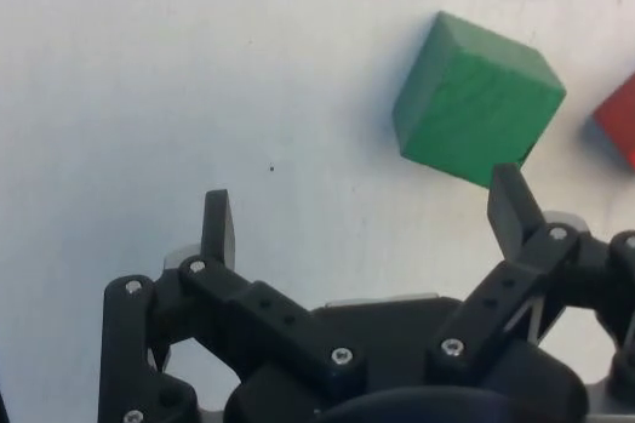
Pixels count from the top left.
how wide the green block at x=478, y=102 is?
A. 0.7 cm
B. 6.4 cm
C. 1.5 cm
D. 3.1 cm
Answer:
B. 6.4 cm
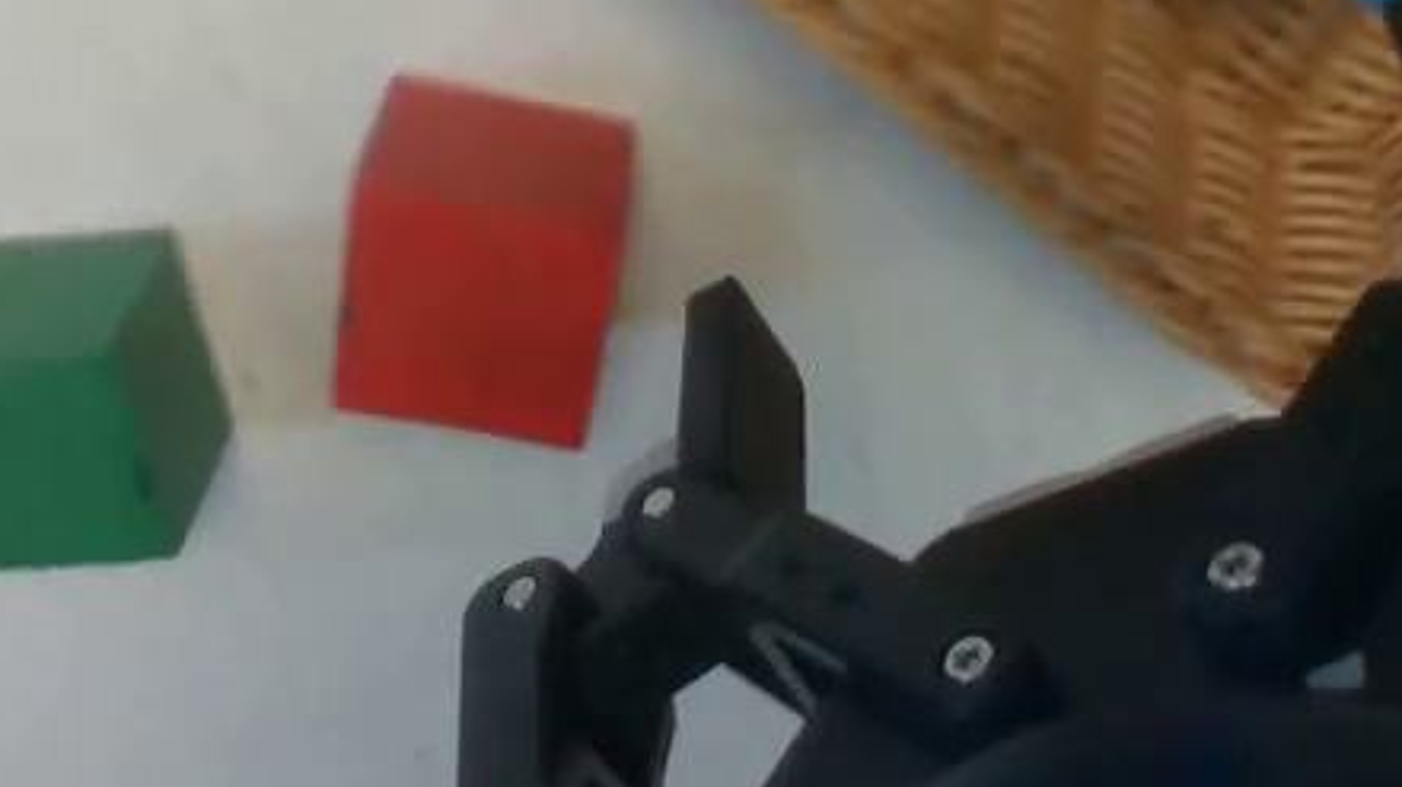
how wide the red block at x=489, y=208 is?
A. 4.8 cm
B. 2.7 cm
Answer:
A. 4.8 cm
